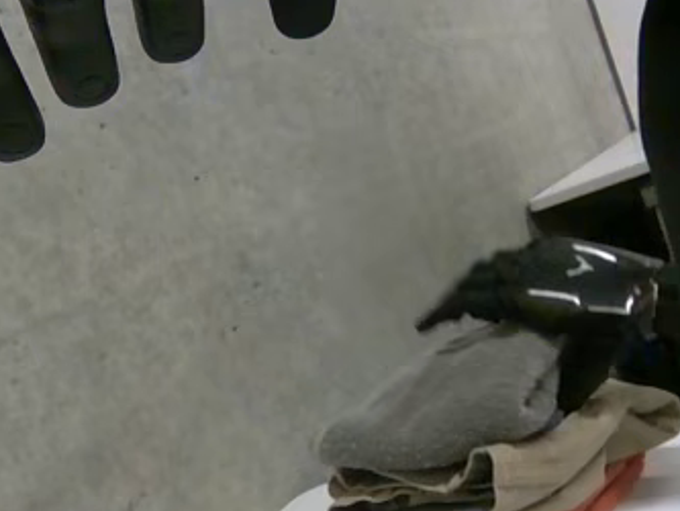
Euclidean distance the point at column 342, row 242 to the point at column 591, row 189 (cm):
78.0
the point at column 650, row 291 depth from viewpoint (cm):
54.5
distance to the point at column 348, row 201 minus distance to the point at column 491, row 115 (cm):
-52.9
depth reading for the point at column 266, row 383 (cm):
93.7
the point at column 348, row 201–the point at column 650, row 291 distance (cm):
67.8
